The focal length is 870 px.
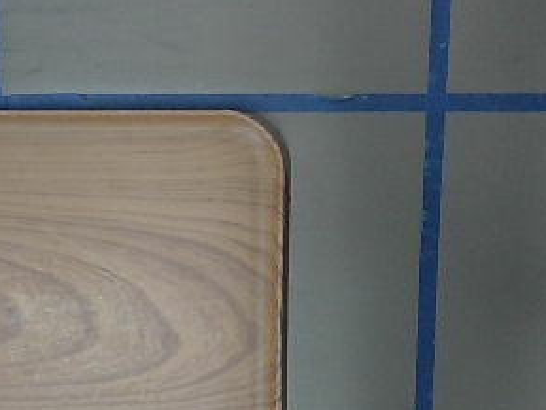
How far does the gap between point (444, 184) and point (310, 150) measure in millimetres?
75

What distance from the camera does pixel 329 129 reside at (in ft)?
1.58

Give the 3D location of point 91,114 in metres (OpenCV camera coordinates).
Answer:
(-0.100, -0.050, 0.478)

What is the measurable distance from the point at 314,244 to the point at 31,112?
173mm

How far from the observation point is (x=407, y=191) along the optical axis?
0.49 meters

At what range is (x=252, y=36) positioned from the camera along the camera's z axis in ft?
1.57

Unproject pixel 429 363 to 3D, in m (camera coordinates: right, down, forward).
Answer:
(0.088, 0.089, 0.493)

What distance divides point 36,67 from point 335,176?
6.87 inches

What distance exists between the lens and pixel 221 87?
480 mm

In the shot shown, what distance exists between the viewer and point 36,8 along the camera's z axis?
47.5cm

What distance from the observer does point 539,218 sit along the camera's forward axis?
48.8 centimetres

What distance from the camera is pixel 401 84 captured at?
1.579ft

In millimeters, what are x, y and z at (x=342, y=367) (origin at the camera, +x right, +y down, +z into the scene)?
(39, 92, 493)

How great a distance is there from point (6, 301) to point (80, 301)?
0.04 meters

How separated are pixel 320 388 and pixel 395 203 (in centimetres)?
11.2

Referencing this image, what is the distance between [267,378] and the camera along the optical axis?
491 mm

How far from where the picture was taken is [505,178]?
48.6 centimetres

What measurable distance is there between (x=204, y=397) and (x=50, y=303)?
103 mm
